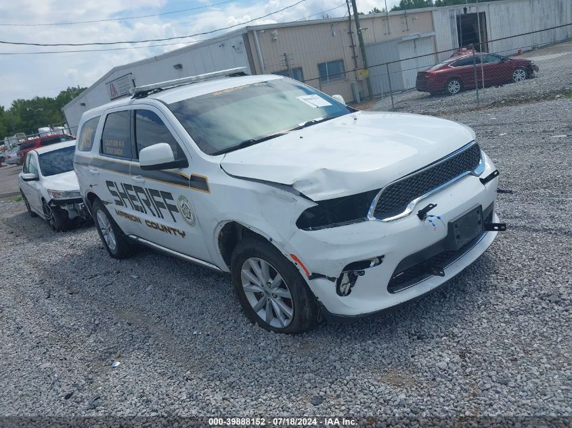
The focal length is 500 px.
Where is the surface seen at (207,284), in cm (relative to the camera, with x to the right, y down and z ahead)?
(-81, 72, 520)

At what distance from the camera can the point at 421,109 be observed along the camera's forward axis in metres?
17.3

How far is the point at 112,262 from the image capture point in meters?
6.70

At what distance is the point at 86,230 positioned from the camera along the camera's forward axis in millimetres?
9047

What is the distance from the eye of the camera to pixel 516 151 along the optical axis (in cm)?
816

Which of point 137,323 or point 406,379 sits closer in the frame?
point 406,379

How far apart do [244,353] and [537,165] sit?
5.38m

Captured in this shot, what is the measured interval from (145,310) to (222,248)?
4.32 feet

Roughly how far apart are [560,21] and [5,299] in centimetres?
4731

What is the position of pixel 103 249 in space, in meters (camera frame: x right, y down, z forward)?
(-2.69, 0.53, 7.45)

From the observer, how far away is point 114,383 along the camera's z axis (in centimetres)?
369

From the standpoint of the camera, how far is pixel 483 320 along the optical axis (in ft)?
11.5

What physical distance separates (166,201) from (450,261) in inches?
98.3

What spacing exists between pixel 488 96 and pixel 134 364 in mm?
15764

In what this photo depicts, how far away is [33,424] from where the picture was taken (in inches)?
133

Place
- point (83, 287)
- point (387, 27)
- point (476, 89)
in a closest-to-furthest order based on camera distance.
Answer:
point (83, 287) < point (476, 89) < point (387, 27)

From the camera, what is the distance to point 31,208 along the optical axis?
36.2ft

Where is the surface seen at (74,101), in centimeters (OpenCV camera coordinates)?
(-1709, -912, 4072)

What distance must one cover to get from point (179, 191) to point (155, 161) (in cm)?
34

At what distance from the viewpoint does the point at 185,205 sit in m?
4.29

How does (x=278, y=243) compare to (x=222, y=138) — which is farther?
(x=222, y=138)

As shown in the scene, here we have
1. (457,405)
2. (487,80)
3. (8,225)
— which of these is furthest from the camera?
(487,80)

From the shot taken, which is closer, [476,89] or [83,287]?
[83,287]
